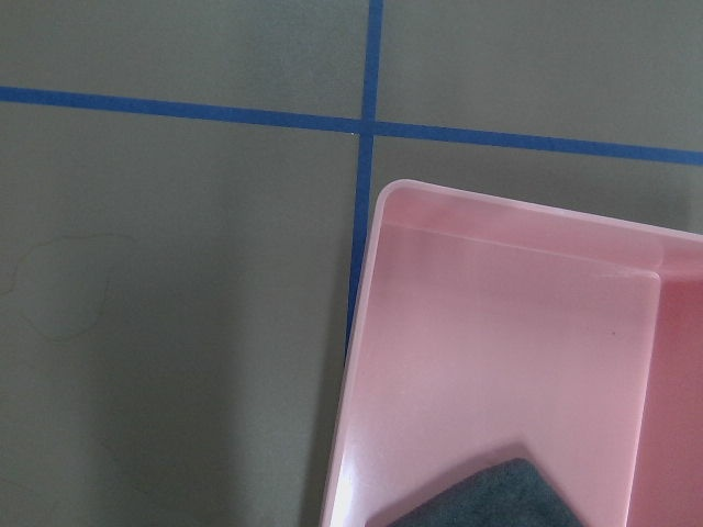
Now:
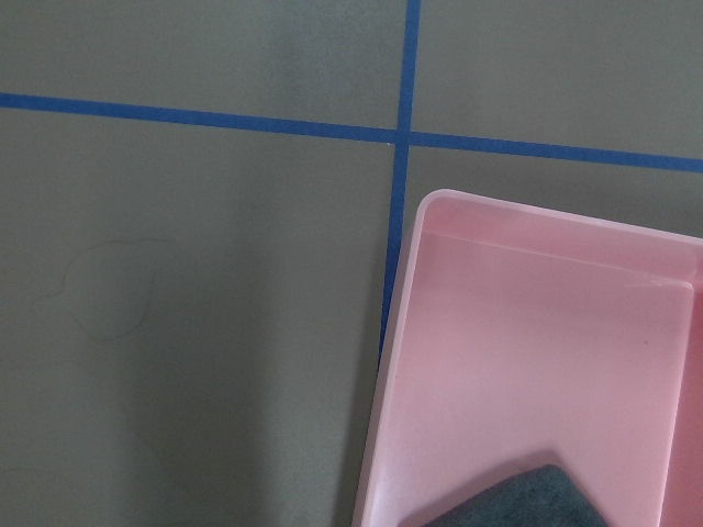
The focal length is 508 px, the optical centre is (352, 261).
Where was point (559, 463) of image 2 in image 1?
[528, 456]
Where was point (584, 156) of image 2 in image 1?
[551, 146]
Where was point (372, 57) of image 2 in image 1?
[335, 44]
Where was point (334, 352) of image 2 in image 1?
[299, 349]
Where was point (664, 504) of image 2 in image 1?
[632, 494]
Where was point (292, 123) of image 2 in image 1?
[253, 113]
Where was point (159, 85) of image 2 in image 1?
[112, 72]
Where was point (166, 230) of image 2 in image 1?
[121, 224]
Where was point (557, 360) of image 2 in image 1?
[525, 353]
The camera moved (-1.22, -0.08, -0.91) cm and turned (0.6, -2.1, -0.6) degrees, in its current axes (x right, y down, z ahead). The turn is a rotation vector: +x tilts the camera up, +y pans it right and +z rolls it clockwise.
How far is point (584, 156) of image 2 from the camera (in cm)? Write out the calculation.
Same point in image 1: (551, 146)
Lens distortion: small
Corrected for the turn = (551, 146) rotated by (-0.6, 2.1, 0.6) degrees = (573, 152)
Shift in x = 573 - 584 = -11 px
Pixels from centre = 573 - 352 = 221 px
Depth = (focal length * move right - pixels from centre * move ahead) / shift = (508 * (-1.22) - 221 * (-0.91)) / (-11) = (-619.76 - (-201.11)) / (-11) = -418.65 / (-11) = 38.1 cm
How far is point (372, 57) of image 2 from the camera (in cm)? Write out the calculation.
Same point in image 1: (335, 44)
Lens distortion: small
Corrected for the turn = (335, 44) rotated by (-0.6, 2.1, 0.6) degrees = (356, 50)
Shift in x = 356 - 372 = -16 px
Pixels from centre = 356 - 352 = 4 px
Depth = (focal length * move right - pixels from centre * move ahead) / shift = (508 * (-1.22) - 4 * (-0.91)) / (-16) = (-619.76 - (-3.64)) / (-16) = -616.12 / (-16) = 38.5 cm
